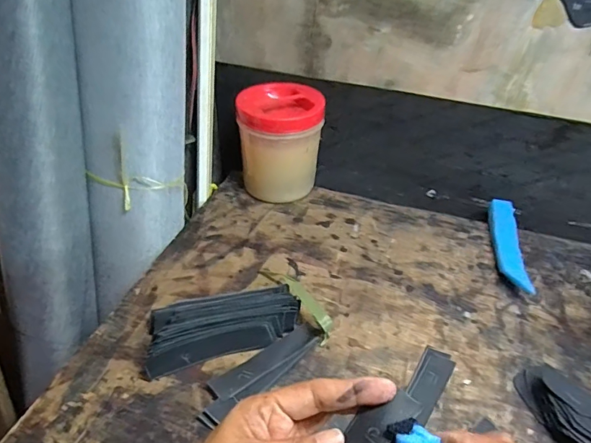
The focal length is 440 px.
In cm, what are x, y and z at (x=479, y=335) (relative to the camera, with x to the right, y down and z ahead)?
(19.9, 12.3, 48.5)

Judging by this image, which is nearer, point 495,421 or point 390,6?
point 495,421

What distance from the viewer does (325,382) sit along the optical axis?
0.868ft

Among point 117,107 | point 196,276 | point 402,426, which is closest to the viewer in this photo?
point 402,426

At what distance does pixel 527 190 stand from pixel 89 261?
1.996ft

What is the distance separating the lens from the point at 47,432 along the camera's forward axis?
0.379 metres

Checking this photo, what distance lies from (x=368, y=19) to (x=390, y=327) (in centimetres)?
39.8

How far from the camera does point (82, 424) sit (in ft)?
1.267

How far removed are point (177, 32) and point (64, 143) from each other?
0.573 ft

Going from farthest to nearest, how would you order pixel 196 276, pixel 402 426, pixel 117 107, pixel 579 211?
pixel 579 211
pixel 196 276
pixel 117 107
pixel 402 426

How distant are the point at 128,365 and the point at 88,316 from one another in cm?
18.0

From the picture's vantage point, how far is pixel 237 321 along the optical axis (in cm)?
45.3

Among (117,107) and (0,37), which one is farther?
(117,107)

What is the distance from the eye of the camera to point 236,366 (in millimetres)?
437

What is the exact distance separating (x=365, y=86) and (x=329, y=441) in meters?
0.508

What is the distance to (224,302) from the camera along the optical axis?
0.481 metres

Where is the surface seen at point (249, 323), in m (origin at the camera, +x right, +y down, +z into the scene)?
(-0.047, 0.104, 0.451)

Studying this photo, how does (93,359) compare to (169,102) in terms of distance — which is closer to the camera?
(93,359)

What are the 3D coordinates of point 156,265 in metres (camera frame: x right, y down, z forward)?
(-0.171, 0.055, 0.545)

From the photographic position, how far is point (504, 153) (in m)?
0.614

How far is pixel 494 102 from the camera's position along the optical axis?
0.594 meters

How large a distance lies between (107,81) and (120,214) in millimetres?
157

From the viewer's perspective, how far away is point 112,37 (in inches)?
18.14
